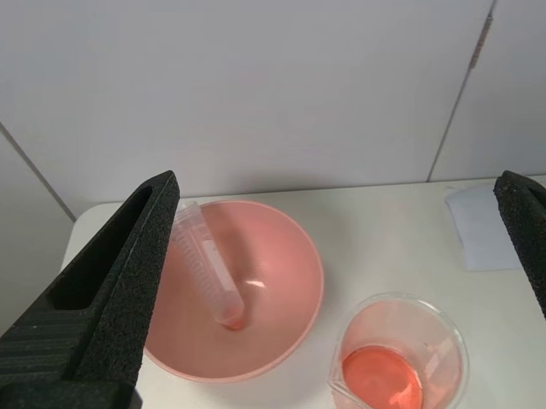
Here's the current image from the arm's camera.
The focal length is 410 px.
> How far away does the emptied tube located at (208, 264) sit from the point where this was shot? I need it in inches. A rough figure will do. Reply in plain English.
I'd estimate 14 inches.
> How far away does pixel (334, 98) sit from the point where this was shot? I need it in inches. A rough figure will do. Reply in plain English.
I'd estimate 14 inches.
> How far away does pixel (515, 14) sit from the point where this was shot? I need it in inches. A rough figure will do. Reply in plain English.
I'd estimate 12 inches.
